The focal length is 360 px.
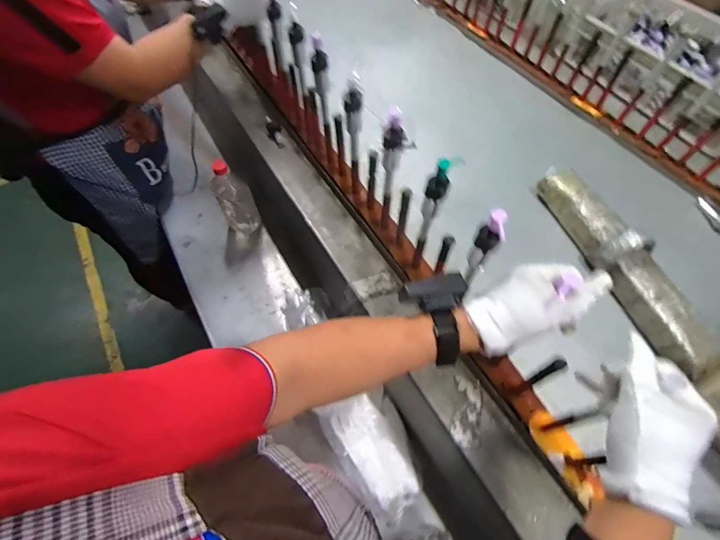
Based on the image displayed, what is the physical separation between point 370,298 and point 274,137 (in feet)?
1.437

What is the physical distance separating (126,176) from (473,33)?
0.999 meters

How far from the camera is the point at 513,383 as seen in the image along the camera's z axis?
523 mm

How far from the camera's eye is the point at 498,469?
0.503 m

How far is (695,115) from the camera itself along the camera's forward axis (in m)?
0.730

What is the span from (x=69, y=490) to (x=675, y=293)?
2.507ft

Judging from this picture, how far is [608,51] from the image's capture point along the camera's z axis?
0.801m

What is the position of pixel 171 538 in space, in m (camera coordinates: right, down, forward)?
(-0.092, 0.130, 0.174)

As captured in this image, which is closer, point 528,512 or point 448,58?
point 528,512

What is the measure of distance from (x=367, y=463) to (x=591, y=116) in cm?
94.7

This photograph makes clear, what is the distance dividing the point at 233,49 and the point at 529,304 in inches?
38.93

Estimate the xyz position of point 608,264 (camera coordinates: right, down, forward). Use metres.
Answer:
(0.426, -0.010, 0.615)

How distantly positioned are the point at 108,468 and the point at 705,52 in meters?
1.502

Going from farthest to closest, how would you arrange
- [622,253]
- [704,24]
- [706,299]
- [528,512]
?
1. [704,24]
2. [706,299]
3. [622,253]
4. [528,512]

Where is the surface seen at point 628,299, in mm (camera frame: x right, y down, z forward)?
(452, 50, 606)

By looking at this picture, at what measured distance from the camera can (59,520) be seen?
0.492 ft

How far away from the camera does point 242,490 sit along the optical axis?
8.54 inches

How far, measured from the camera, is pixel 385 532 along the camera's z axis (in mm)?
622

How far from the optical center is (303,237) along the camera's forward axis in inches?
35.82

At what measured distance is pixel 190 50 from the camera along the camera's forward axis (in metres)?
0.654

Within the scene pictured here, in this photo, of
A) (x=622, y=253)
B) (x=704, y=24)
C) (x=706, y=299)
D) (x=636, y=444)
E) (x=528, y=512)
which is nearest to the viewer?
(x=636, y=444)

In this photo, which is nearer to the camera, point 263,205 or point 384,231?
point 384,231
